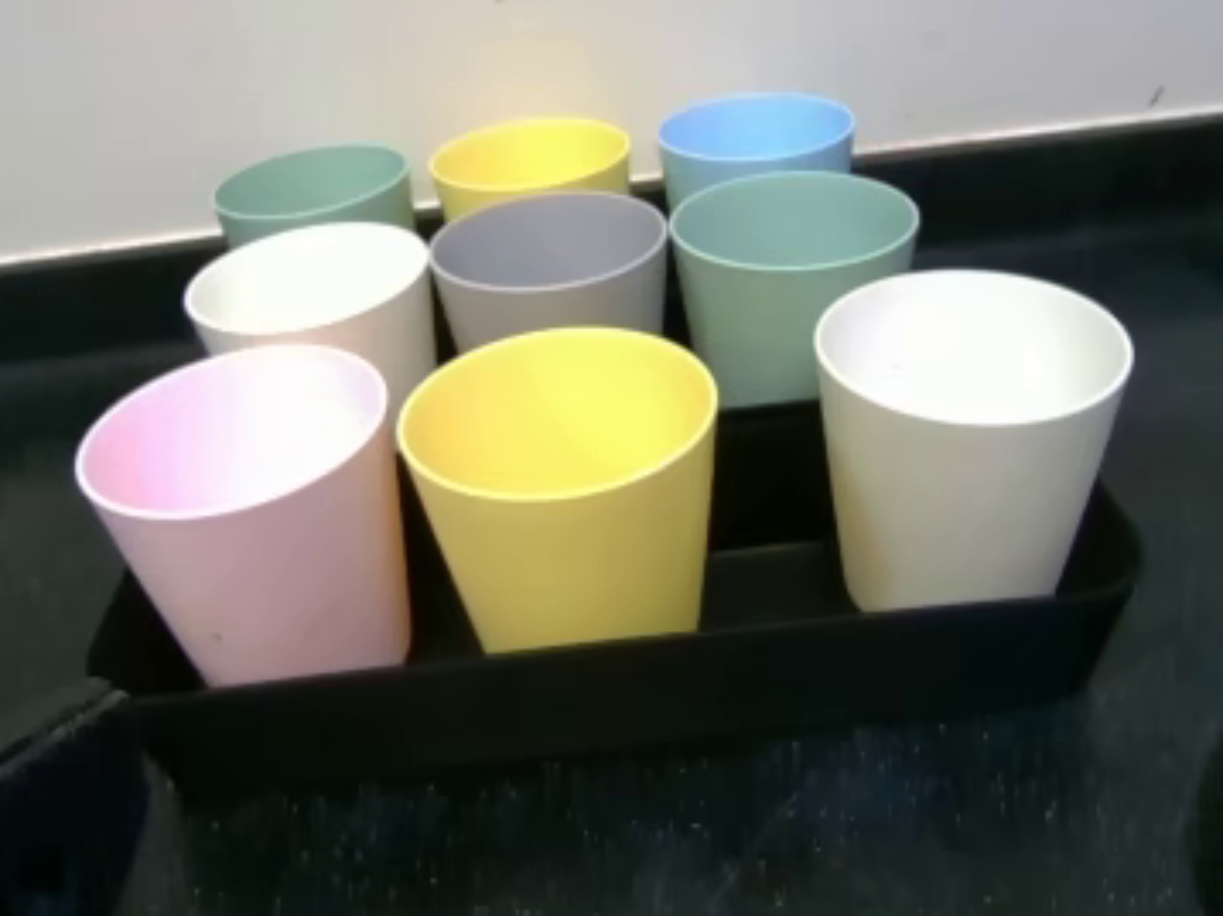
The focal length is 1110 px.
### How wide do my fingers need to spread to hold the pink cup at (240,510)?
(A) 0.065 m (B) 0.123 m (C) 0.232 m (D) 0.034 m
(A)

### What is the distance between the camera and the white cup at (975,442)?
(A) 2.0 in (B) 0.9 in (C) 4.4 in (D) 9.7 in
(D)

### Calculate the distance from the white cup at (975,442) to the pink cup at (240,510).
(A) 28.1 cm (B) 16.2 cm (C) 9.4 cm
(B)

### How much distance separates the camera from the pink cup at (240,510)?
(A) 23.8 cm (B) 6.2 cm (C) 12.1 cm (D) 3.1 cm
(A)

